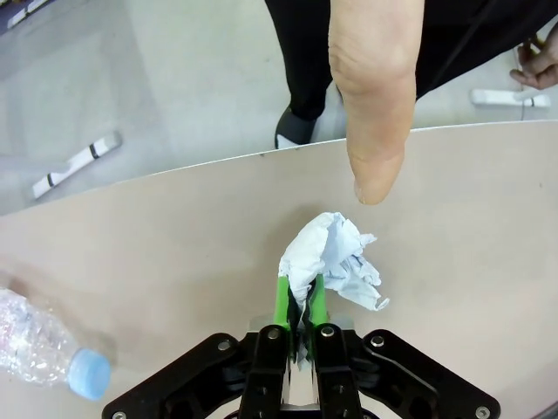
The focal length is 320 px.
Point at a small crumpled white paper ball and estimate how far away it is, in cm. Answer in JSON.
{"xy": [331, 257], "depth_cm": 15.0}
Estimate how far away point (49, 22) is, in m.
1.002
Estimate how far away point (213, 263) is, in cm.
17.3
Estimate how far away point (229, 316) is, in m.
0.175
